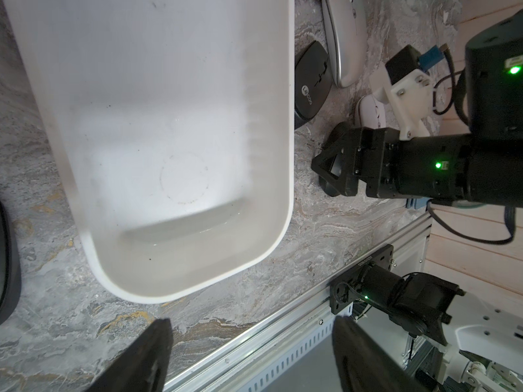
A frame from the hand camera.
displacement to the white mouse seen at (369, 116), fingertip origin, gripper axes right: 17 centimetres, up: 5 centimetres, forward: 26 centimetres
